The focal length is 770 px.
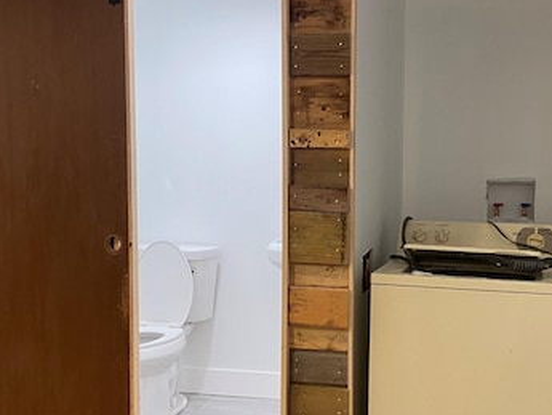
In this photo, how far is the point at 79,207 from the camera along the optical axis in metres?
2.81

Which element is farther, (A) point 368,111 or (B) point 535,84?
(B) point 535,84

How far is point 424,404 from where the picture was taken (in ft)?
8.46

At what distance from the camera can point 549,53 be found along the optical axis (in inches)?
135

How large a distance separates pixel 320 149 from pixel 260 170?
4.90ft

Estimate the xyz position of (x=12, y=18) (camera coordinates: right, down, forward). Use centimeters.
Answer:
(-92, -66, 286)

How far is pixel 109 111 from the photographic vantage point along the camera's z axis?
109 inches

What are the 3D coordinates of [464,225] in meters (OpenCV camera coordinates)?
(0.72, 0.07, 2.91)

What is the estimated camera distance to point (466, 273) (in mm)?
2570

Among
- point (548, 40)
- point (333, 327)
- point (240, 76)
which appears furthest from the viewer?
point (240, 76)

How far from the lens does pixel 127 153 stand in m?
2.77

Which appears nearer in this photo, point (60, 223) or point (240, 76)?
point (60, 223)

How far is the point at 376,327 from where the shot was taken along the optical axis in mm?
2619

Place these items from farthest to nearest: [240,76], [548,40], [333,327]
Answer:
1. [240,76]
2. [548,40]
3. [333,327]

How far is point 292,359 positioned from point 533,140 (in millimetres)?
1632

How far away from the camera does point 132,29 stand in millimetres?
2798

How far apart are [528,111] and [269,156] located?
4.32ft

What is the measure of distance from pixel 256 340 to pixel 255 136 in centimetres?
109

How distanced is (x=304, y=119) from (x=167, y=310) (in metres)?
1.78

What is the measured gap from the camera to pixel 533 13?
344cm

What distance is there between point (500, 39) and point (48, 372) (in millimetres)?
2380

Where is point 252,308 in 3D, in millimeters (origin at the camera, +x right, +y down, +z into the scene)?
(-126, 541, 4154)

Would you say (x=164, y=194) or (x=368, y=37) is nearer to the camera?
(x=368, y=37)
